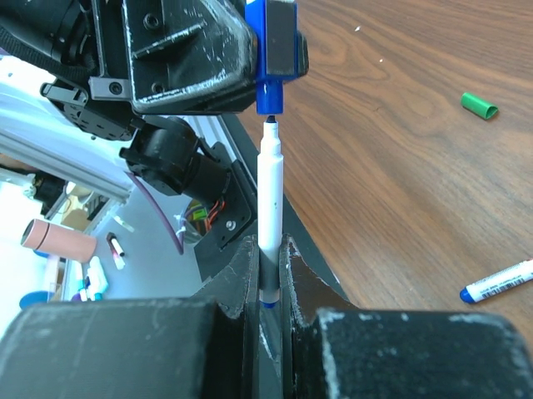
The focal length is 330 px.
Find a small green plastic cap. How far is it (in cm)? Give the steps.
Position in the image: (485, 110)
Endpoints: (461, 98), (493, 114)
Size in the image = √((493 - 461)² + (114 - 98)²) = 36 px
True size ≈ 3.0 cm
Depth = focal length · true size / size in the image = 330 · 3.0 / 36 = 27.5 cm
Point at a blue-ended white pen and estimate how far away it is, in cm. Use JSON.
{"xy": [519, 273], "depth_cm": 21.5}
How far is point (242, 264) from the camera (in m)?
0.108
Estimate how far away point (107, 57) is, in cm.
15.7
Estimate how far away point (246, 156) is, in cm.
50.6
